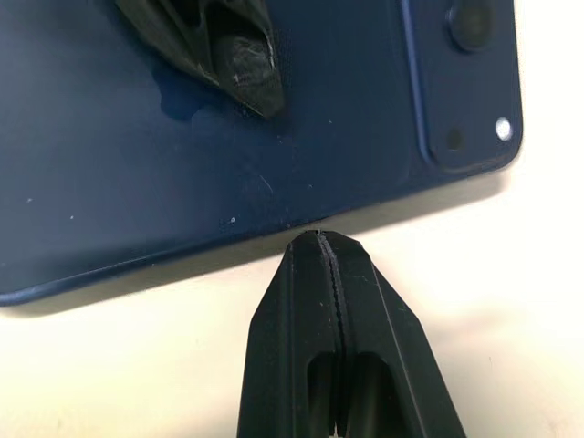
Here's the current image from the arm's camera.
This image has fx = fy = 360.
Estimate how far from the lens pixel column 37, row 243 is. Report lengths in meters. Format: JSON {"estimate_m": 0.081}
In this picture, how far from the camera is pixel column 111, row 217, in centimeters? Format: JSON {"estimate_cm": 8.5}
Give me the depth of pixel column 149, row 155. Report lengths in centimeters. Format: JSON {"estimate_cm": 8.9}
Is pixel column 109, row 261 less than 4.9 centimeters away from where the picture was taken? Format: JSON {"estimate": false}
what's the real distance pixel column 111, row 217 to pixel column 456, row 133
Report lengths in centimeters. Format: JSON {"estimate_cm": 10.1}
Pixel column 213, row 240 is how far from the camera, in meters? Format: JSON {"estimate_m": 0.090}
